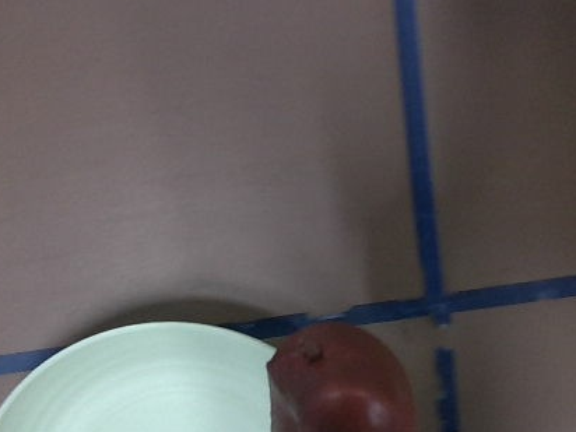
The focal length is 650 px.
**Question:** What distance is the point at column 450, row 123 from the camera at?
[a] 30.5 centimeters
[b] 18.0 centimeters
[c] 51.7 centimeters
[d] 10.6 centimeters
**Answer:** [a]

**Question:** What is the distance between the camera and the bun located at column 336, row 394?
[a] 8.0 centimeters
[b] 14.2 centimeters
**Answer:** [b]

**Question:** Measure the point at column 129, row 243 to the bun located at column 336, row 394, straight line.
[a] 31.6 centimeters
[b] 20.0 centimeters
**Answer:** [b]

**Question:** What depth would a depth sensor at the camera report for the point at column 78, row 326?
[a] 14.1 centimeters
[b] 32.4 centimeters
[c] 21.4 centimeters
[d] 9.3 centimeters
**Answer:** [b]

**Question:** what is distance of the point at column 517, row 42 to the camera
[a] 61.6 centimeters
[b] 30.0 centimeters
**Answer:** [b]

